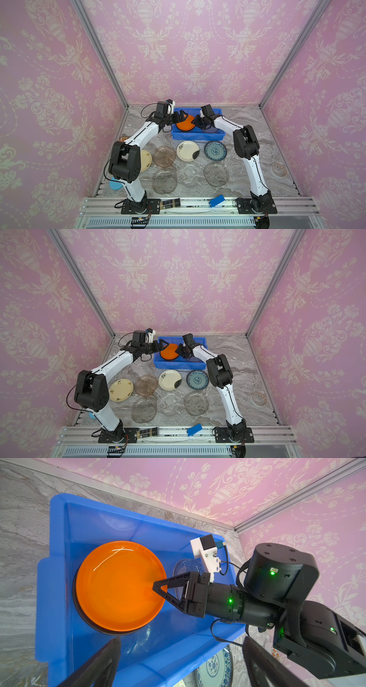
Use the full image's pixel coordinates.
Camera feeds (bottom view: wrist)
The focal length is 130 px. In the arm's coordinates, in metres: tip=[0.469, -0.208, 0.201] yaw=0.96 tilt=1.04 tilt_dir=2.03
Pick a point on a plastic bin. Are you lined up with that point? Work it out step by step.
Plastic bin: at (57, 557)
Where the gripper would land if lowered straight down: (114, 635)
Gap right in the picture ≈ -0.091 m
Gap up in the picture ≈ 0.074 m
Picture right, in the arm's axes = (cos(yaw), sin(yaw)) = (cos(0.96), sin(0.96)) = (0.574, 0.819)
Picture up, in the arm's axes = (-sin(yaw), cos(yaw)) = (-0.819, 0.574)
Move = gap right × picture right + gap up × picture up = -0.091 × (0.574, 0.819) + 0.074 × (-0.819, 0.574) = (-0.113, -0.032) m
Goal = tip + move = (0.469, -0.208) + (-0.113, -0.032) = (0.356, -0.240) m
Distance to move = √((-0.113)² + (-0.032)²) = 0.117 m
Lined up (within 0.02 m)? 0.117 ≥ 0.02, so no
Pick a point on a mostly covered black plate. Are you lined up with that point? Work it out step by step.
Mostly covered black plate: at (80, 613)
Where the gripper would land if lowered straight down: (114, 635)
Gap right in the picture ≈ -0.058 m
Gap up in the picture ≈ 0.029 m
Picture right, in the arm's axes = (cos(yaw), sin(yaw)) = (cos(0.96), sin(0.96)) = (0.574, 0.819)
Picture up, in the arm's axes = (-sin(yaw), cos(yaw)) = (-0.819, 0.574)
Move = gap right × picture right + gap up × picture up = -0.058 × (0.574, 0.819) + 0.029 × (-0.819, 0.574) = (-0.057, -0.031) m
Goal = tip + move = (0.469, -0.208) + (-0.057, -0.031) = (0.412, -0.239) m
Distance to move = √((-0.057)² + (-0.031)²) = 0.065 m
Lined up (within 0.02 m)? 0.065 ≥ 0.02, so no
